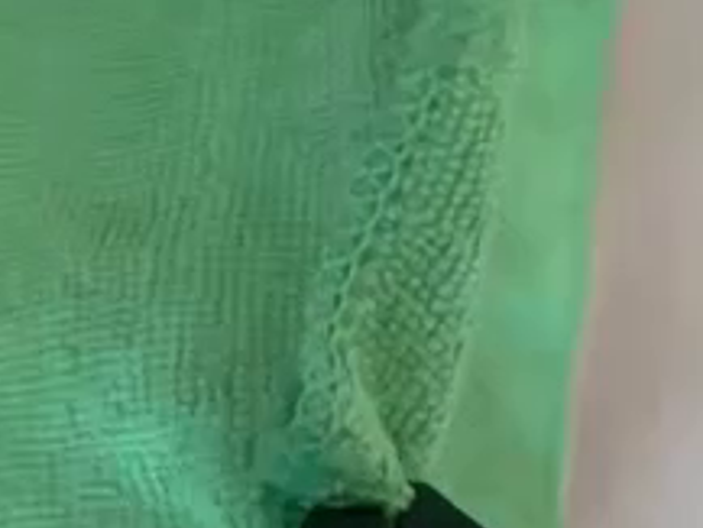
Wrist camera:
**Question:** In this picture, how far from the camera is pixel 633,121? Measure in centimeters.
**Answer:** Around 30.9 cm

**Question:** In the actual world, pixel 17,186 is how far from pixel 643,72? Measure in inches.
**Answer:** Around 7.9 in

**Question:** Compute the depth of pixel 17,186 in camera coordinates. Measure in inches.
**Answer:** Around 7.0 in

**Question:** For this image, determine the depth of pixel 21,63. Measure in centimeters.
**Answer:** Around 18.6 cm

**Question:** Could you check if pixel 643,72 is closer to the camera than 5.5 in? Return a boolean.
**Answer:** False

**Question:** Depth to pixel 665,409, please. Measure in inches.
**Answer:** Around 11.6 in

